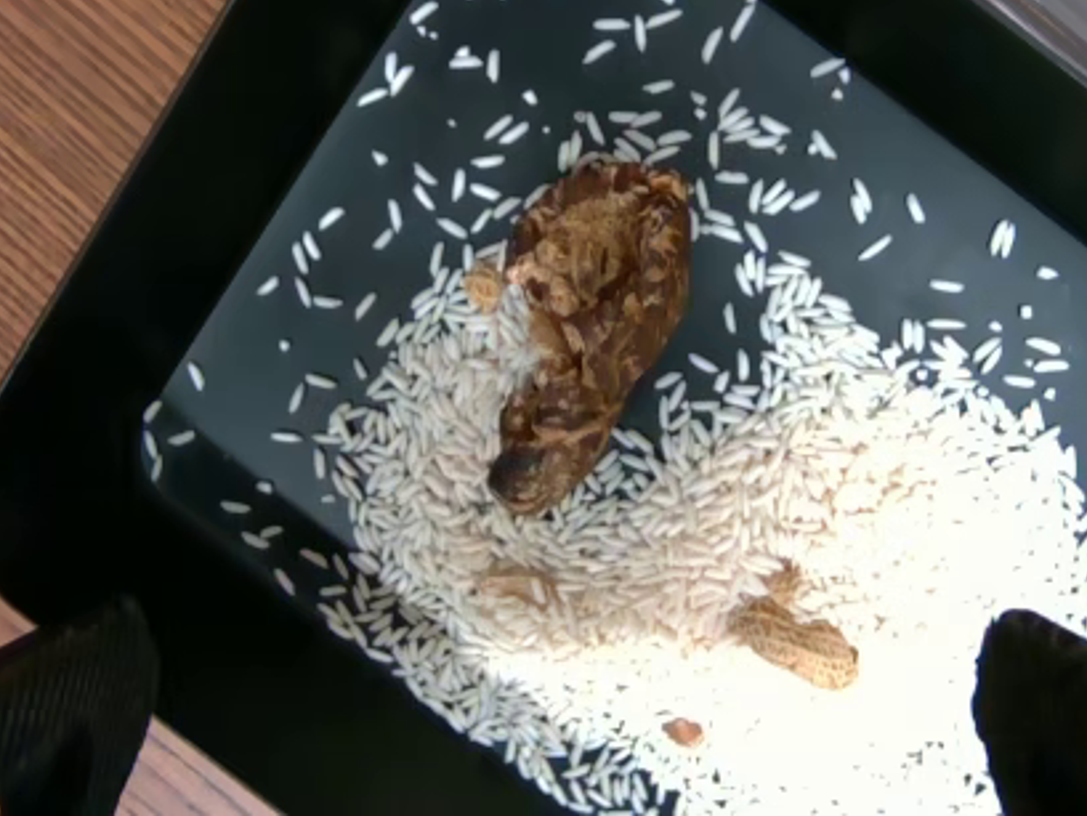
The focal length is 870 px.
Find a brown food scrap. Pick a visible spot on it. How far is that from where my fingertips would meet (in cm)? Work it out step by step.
Where the fingertips would meet: at (559, 646), depth ≈ 9.5 cm
Brown food scrap: at (599, 267), depth ≈ 15.5 cm
Ahead = object depth − fingertip depth = 15.5 − 9.5 = 6.0 cm
Right of the fingertips ≈ 0.7 cm
Down from the fingertips ≈ -4.7 cm
Total distance = √(ahead² + right² + down²) = √(6.0² + 0.7² + (-4.7)²) = 7.7 cm
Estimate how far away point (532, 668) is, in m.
0.192
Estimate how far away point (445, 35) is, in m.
0.173
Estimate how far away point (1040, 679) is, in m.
0.084
